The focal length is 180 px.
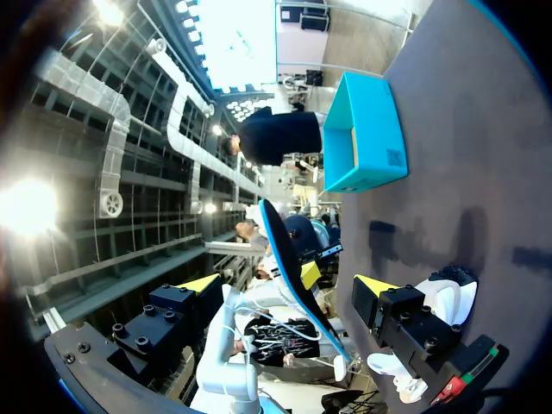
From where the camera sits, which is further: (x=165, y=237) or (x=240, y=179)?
(x=240, y=179)

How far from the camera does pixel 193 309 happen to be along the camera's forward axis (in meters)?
0.068

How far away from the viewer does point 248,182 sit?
6919mm

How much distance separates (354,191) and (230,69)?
1543 mm

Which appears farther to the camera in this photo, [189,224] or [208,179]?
[208,179]

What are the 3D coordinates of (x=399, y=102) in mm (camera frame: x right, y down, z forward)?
(295, -291, 349)

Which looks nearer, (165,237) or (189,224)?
(165,237)

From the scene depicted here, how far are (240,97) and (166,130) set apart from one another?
11.430 feet

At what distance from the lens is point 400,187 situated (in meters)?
0.404

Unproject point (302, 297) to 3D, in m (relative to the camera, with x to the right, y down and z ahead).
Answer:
(0.015, 0.089, 0.174)

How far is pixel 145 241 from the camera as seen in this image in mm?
3471

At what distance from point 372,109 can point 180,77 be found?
17.372 ft

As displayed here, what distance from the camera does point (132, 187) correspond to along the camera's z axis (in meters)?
2.917

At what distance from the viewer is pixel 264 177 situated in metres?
6.753

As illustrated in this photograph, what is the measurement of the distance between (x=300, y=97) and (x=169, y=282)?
754.4cm

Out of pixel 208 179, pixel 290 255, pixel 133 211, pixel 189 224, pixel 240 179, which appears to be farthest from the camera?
pixel 240 179

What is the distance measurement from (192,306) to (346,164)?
0.763 m

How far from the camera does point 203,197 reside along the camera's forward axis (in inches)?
225.89

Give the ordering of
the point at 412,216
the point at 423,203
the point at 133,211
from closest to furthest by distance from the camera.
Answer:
the point at 423,203 < the point at 412,216 < the point at 133,211

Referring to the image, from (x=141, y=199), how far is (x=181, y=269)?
242.7cm

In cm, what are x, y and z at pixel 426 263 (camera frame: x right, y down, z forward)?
(29.0, 10.8, 28.9)

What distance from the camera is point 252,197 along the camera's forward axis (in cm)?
709.6

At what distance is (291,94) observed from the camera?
18.905ft
